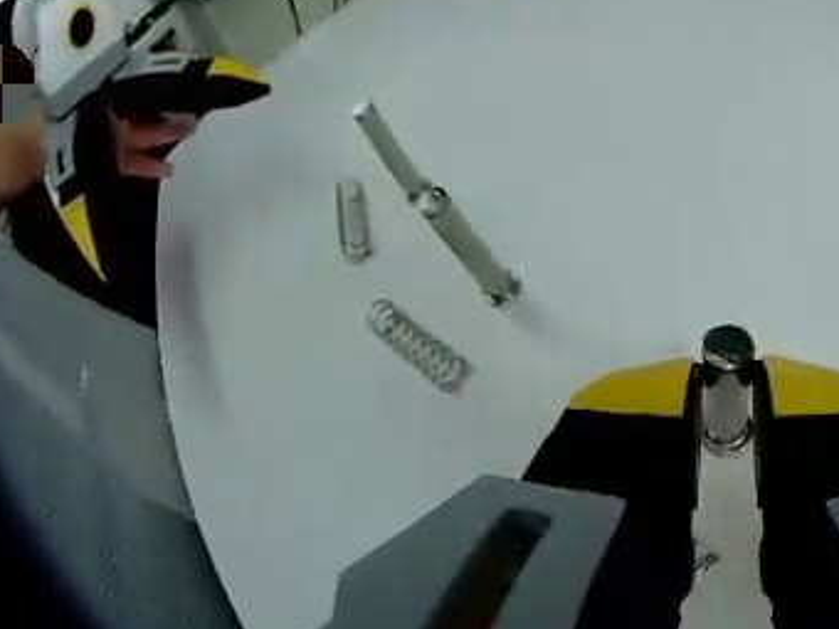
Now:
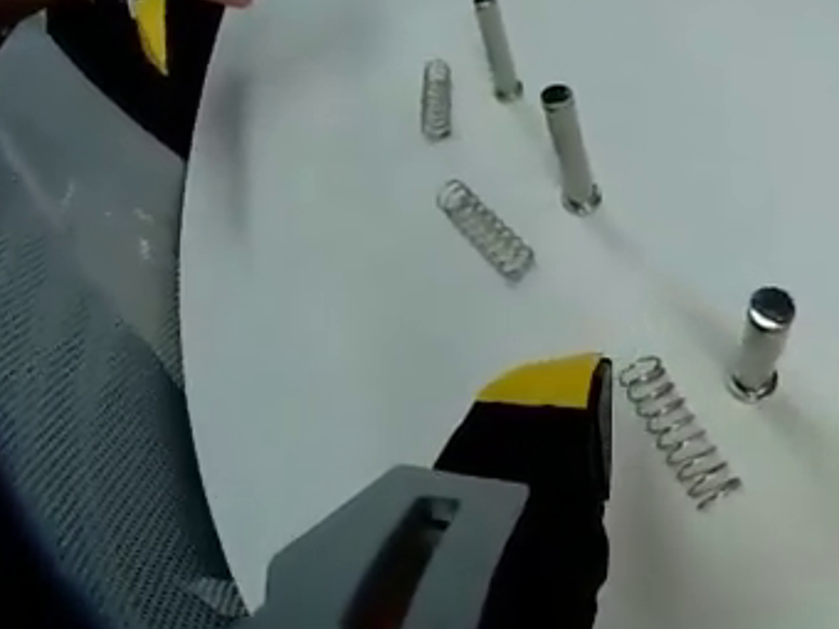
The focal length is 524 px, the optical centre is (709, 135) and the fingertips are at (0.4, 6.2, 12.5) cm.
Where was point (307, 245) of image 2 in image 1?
[268, 395]
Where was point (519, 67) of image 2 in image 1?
[421, 169]
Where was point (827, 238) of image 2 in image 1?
[766, 257]
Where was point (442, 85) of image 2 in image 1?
[357, 202]
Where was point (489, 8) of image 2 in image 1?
[375, 121]
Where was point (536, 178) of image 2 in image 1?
[458, 278]
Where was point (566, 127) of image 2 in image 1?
[454, 227]
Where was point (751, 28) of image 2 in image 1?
[651, 58]
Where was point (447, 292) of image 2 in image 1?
[395, 415]
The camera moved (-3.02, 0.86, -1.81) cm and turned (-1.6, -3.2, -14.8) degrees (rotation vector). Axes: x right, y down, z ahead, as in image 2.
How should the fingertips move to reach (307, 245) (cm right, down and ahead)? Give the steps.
Same point in image 1: (268, 395)
Lens distortion: too large to triangulate
Depth by eye ≈ 18.5 cm
Right of the camera ≈ -18.6 cm
Down from the camera ≈ 5.1 cm
Offset = (right, down, depth) − fingertips = (-18.6, 5.1, 18.5) − (0.4, 6.2, 12.5) = (-19.0, -1.1, 6.0) cm
Would the fingertips close on that exact spot? no
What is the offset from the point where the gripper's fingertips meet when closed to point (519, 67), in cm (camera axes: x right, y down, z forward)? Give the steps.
Same point in image 1: (421, 169)
Lens distortion: too large to triangulate
Depth by eye ≈ 28.0 cm
Right of the camera ≈ -10.7 cm
Down from the camera ≈ -3.8 cm
Offset = (right, down, depth) − fingertips = (-10.7, -3.8, 28.0) − (0.4, 6.2, 12.5) = (-11.1, -10.0, 15.5) cm
Would the fingertips close on that exact spot? no
